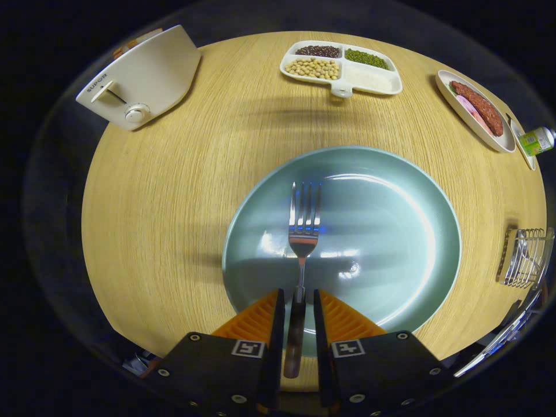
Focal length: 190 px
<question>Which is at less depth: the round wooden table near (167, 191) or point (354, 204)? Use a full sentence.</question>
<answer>Between point (354, 204) and the round wooden table near (167, 191), the nearer to the camera turns out to be point (354, 204).</answer>
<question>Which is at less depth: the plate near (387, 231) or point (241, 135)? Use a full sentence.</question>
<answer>Between point (241, 135) and the plate near (387, 231), the nearer to the camera turns out to be the plate near (387, 231).</answer>
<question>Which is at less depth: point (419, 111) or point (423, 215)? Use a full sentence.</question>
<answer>Between point (423, 215) and point (419, 111), the nearer to the camera turns out to be point (423, 215).</answer>
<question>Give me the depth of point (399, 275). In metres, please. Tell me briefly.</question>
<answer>The photo places point (399, 275) at a depth of 0.145 meters.</answer>
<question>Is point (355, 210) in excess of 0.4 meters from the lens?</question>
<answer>No.</answer>
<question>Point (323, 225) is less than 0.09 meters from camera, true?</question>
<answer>No.</answer>
